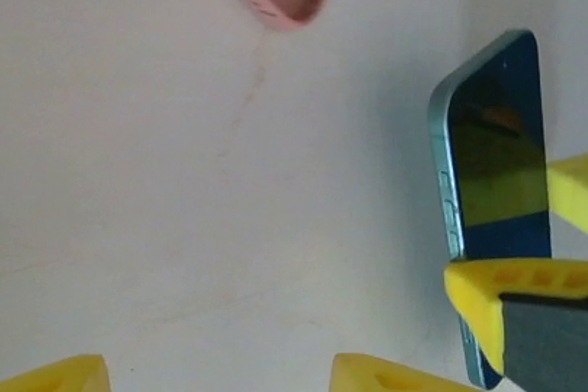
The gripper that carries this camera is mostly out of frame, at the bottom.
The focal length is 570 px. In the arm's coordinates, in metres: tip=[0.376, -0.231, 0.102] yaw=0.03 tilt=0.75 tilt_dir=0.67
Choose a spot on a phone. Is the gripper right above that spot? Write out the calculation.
Phone: at (485, 106)
Where the gripper would land: (41, 289)
Error right in the image ≈ 0.153 m
Error up in the image ≈ 0.054 m
Image right, in the arm's axes = (cos(yaw), sin(yaw)) = (cos(0.03), sin(0.03)) = (1.000, 0.030)
Image up, in the arm's axes = (-sin(yaw), cos(yaw)) = (-0.030, 1.000)
Move = error right × image right + error up × image up = 0.153 × (1.000, 0.030) + 0.054 × (-0.030, 1.000) = (0.151, 0.059) m
Target = tip + move = (0.376, -0.231) + (0.151, 0.059) = (0.527, -0.172) m
Distance to move = √(0.151² + 0.059²) = 0.162 m
Lined up (within 0.02 m)? 0.162 ≥ 0.02, so no
